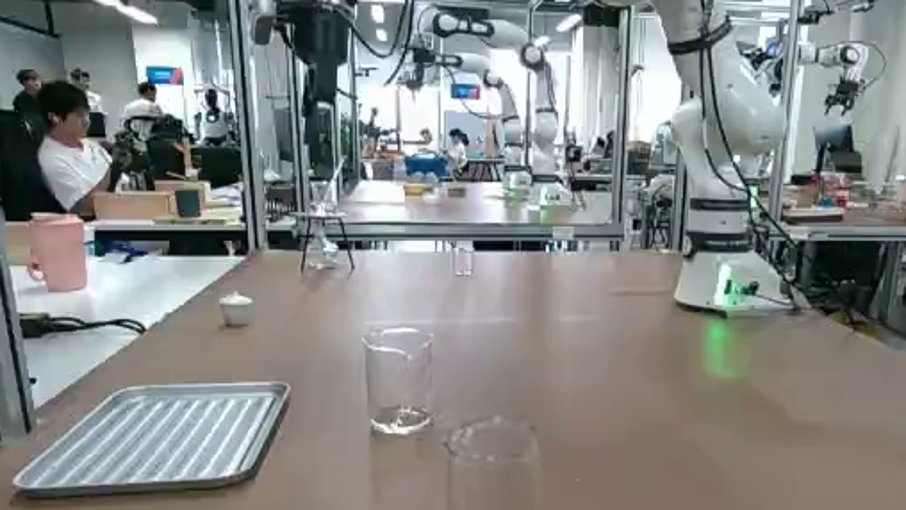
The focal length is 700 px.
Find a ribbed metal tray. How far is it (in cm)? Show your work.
Pixel: (189, 434)
Edge pixels: (51, 444), (274, 430)
Apparent span = sqrt((274 - 51)^2 + (444 - 430)^2) = 223 px
Real span ≈ 21.0 cm
Depth = focal length * real span / apparent span = 700 * 21.0 / 223 = 65.9 cm
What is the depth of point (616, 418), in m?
0.794
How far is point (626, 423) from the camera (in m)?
0.777
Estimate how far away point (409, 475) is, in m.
0.649
